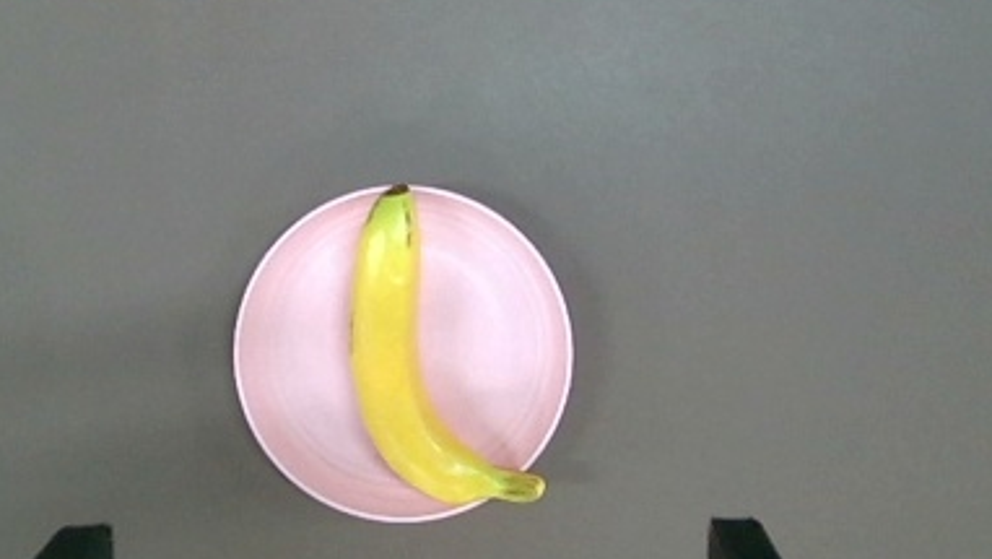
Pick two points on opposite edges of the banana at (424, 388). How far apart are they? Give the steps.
Real size ≈ 16.5 cm
Opposite edges: (358, 244), (478, 504)
Size in pixels = sqrt((478 - 358)^2 + (504 - 244)^2) = 286 px
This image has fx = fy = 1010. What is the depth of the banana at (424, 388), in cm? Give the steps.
Distance from the camera = focal length * real size / size in pixels = 1010 * 16.5 / 286 = 58.3 cm
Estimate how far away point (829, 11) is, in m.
0.611
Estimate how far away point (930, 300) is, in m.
0.614
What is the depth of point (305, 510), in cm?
61.3
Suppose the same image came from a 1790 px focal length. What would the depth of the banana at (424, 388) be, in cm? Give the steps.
Distance from the camera = focal length * real size / size in pixels = 1790 * 16.5 / 286 = 103.3 cm
